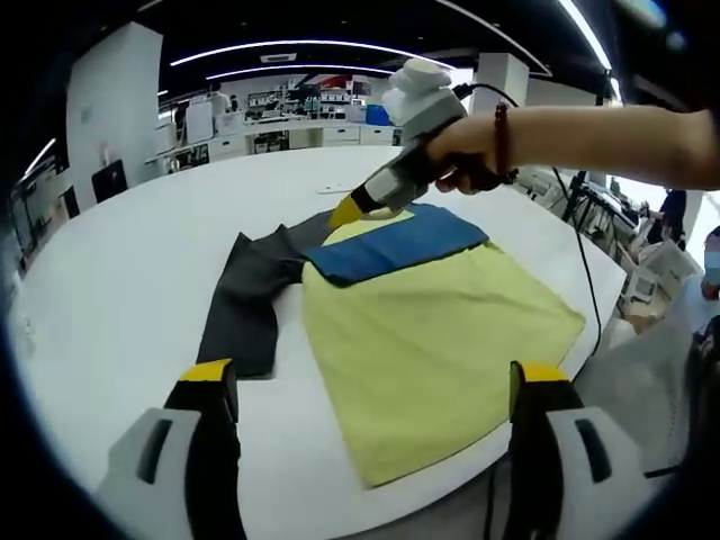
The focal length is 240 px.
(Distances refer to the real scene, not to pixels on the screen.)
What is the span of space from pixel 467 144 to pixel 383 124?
2.736m

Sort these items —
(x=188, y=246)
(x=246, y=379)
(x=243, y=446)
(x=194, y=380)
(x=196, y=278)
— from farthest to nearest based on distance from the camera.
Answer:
(x=188, y=246), (x=196, y=278), (x=246, y=379), (x=243, y=446), (x=194, y=380)

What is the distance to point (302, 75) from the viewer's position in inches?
187.76

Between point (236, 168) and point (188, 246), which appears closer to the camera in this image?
point (188, 246)

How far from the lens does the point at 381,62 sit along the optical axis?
16.147 feet

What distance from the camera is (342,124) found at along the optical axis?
90.56 inches

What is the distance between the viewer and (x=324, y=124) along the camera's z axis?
225.9 centimetres

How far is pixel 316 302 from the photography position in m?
0.263

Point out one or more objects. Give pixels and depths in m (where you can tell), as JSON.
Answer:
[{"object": "black cable", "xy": [579, 253]}, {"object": "yellow shirt", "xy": [439, 338], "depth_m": 0.237}, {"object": "round white table", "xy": [113, 248]}]

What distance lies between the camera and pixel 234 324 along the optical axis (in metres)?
0.224

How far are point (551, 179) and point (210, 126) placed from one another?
324.4cm

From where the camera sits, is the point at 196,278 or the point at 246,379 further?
the point at 196,278

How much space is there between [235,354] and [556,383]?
25.2 centimetres

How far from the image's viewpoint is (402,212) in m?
0.468

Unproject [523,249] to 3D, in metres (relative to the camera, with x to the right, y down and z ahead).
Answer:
(0.313, -0.032, 0.413)

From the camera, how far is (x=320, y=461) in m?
0.133

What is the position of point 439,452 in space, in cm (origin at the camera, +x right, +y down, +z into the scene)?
(5.6, 15.2, 14.2)

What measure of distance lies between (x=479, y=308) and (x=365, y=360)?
0.521 feet
